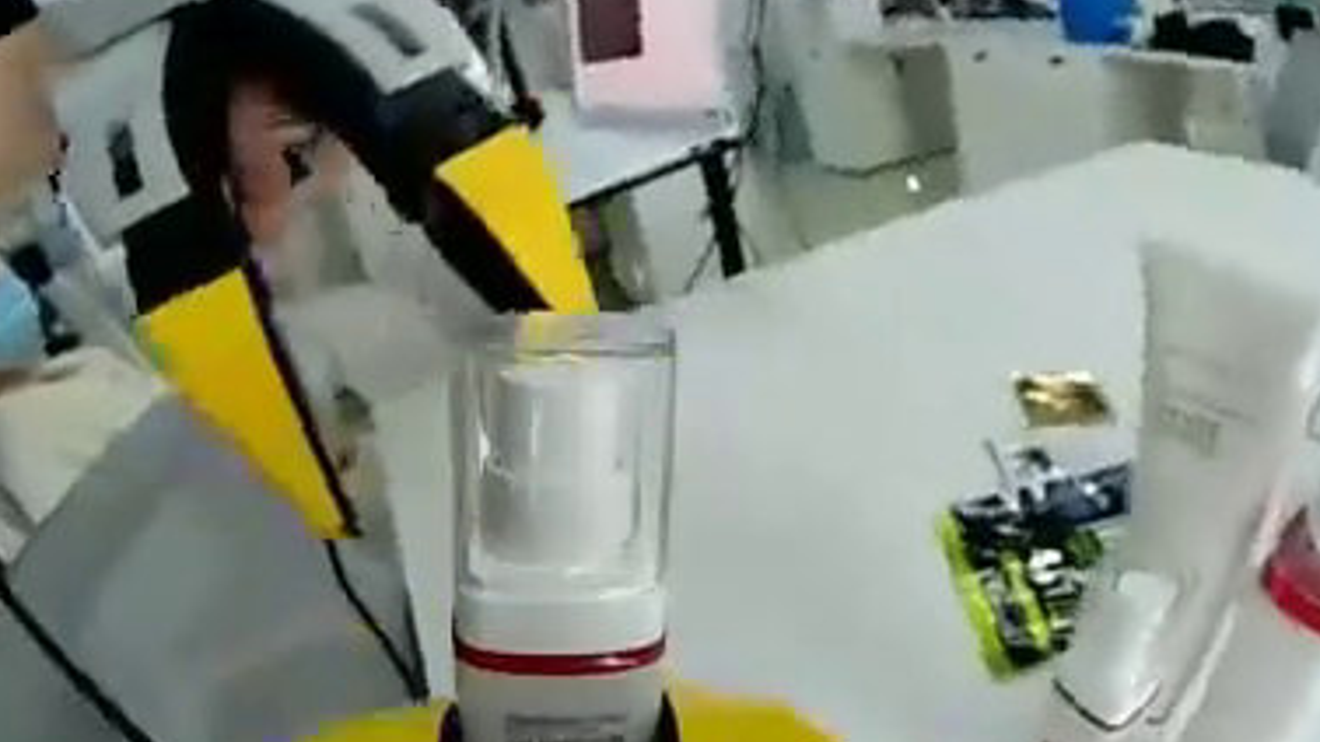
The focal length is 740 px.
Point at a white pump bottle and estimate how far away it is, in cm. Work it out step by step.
Location: (561, 687)
Edges: (453, 647), (663, 647)
Size in pixels = 663 - 453 = 210 px
Actual size ≈ 2.7 cm
Distance from the camera = focal length × actual size / size in pixels = 740 × 2.7 / 210 = 9.5 cm
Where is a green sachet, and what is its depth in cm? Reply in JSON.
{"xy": [1010, 547], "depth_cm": 31.0}
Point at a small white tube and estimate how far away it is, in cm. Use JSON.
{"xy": [1097, 705], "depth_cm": 14.6}
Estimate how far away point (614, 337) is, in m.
0.09
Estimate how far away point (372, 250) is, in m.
1.88
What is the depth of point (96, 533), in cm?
25.9
